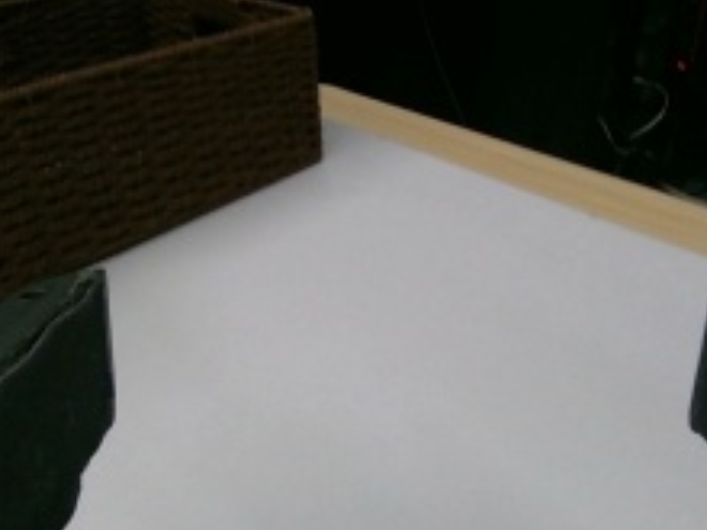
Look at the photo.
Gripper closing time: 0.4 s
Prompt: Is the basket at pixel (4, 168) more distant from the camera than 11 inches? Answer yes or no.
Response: Yes

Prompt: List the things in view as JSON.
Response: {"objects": ["brown woven basket", "white surface", "light wooden edge", "dark gripper fingers", "thin pale cable", "small red light"]}

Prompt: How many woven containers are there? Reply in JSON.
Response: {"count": 1}

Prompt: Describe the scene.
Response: A brown woven basket sits at the upper left of a plain white surface with a light wooden edge. Dark gripper fingers show at the left and right sides. The background is very dark, with a thin pale cable and a small red light at the upper right.

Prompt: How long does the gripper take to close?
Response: The gripper takes 0.4 s to close.

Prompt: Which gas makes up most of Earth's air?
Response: Nitrogen makes up most of Earth's air.

